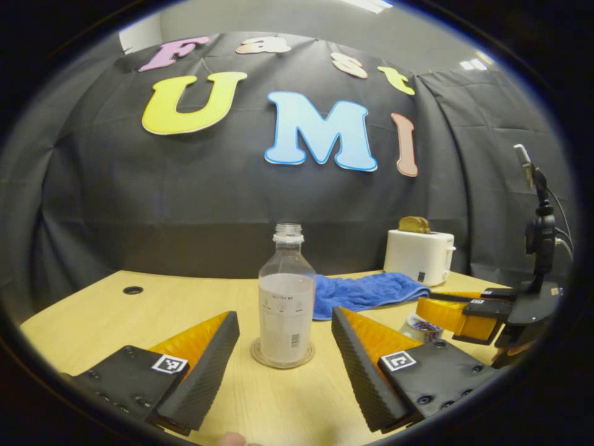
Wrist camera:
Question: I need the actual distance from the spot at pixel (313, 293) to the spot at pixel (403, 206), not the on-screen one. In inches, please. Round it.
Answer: 25

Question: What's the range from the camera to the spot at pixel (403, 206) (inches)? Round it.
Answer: 27

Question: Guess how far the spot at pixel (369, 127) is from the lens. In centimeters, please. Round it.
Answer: 63

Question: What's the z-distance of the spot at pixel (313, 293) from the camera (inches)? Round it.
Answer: 8

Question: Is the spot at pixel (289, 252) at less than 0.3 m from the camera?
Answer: yes

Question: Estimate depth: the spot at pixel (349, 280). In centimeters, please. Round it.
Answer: 50

